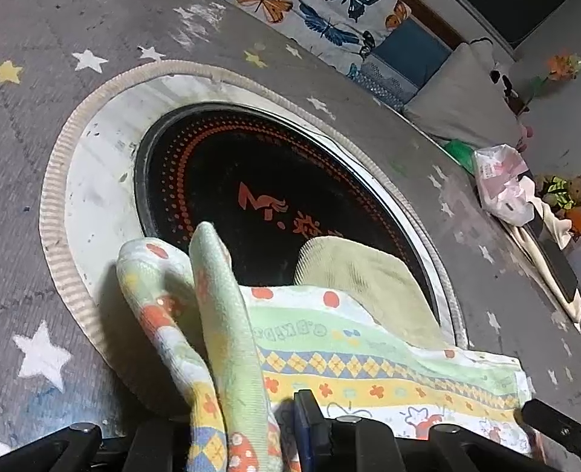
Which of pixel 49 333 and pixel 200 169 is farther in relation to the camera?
pixel 200 169

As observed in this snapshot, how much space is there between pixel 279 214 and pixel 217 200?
1.77 inches

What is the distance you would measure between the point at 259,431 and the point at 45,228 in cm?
12.3

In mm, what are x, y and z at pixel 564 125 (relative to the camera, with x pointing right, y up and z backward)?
(1520, 655, -2120)

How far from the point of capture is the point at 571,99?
2125mm

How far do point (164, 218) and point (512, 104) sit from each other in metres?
2.742

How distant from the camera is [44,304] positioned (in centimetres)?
14.8

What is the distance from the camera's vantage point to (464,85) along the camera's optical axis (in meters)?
1.866

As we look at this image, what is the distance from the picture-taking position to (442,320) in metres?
0.333

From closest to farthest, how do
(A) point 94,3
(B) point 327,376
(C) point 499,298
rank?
(B) point 327,376
(A) point 94,3
(C) point 499,298

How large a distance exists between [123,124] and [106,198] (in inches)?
2.46

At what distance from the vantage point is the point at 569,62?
75.35 inches

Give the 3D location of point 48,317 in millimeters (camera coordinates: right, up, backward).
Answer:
(-89, -28, -146)

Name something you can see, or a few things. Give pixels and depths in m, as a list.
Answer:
- plain olive cloth (359, 277): 0.265 m
- round black hob (262, 180): 0.296 m

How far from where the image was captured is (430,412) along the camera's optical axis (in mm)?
205

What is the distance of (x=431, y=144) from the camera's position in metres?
0.628

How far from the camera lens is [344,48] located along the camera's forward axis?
1.708m

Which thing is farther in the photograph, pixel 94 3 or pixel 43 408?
pixel 94 3
